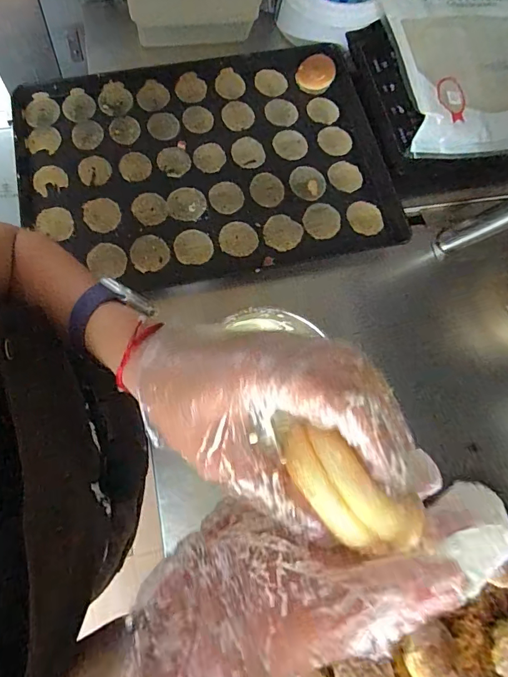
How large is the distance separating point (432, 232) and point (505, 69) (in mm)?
310

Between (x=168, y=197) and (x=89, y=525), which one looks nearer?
(x=89, y=525)

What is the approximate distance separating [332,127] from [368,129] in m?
0.07

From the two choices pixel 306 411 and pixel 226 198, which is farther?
pixel 226 198

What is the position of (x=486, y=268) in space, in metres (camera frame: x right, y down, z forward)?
(0.421, -0.155, 0.890)

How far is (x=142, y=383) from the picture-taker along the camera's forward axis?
0.25m

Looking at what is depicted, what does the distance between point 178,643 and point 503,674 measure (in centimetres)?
56.4

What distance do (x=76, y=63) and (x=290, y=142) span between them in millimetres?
616

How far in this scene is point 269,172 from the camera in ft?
2.28

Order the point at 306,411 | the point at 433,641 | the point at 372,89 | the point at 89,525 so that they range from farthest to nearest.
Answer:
the point at 372,89 → the point at 433,641 → the point at 89,525 → the point at 306,411

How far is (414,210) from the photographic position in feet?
2.56

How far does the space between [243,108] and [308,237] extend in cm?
26.6

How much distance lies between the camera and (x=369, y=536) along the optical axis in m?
0.21

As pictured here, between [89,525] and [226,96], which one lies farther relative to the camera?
[226,96]

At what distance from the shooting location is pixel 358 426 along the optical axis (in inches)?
8.10

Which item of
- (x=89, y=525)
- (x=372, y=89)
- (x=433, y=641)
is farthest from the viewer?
(x=372, y=89)

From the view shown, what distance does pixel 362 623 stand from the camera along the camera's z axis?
0.655 feet

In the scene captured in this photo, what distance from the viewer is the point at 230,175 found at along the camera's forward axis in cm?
67.6

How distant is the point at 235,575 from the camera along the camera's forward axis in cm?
23.5

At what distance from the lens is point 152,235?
64.0 centimetres

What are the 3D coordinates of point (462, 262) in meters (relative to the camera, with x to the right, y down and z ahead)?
(0.389, -0.170, 0.908)

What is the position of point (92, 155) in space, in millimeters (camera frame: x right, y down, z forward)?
(-272, -310, 628)

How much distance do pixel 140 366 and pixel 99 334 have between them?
0.223ft
